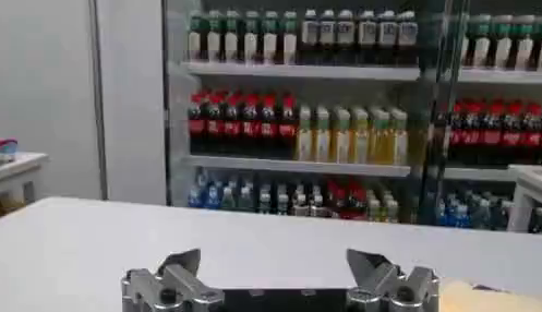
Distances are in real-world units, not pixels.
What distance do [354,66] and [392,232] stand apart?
2.982 ft

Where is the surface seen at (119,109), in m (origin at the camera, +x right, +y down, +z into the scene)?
(-0.871, -0.265, 2.032)

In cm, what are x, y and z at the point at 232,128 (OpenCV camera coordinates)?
(-15.1, -10.7, 140.6)

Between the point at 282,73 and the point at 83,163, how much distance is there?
56.02 inches

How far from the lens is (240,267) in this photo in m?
0.481

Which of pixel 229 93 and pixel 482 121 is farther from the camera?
pixel 229 93

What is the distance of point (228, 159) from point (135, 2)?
1141 millimetres

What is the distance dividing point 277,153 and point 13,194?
176.9cm

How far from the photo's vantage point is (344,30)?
4.475ft

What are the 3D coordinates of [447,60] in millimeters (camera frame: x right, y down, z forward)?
(582, -314, 1223)

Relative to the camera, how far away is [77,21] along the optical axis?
6.417ft

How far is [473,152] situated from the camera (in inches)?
55.05

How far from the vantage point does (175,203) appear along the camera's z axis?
1424mm

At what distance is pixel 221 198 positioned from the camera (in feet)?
4.764

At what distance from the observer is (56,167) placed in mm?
2108

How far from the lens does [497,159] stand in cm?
140.1

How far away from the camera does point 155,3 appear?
6.303 feet

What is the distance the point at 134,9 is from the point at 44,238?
1719 mm

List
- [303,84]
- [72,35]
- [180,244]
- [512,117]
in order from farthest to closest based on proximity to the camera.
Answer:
1. [72,35]
2. [303,84]
3. [512,117]
4. [180,244]

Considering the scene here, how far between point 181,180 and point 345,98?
32.76 inches

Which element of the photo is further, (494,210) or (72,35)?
(72,35)

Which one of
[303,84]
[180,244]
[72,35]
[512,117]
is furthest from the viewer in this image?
[72,35]

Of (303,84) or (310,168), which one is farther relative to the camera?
(303,84)
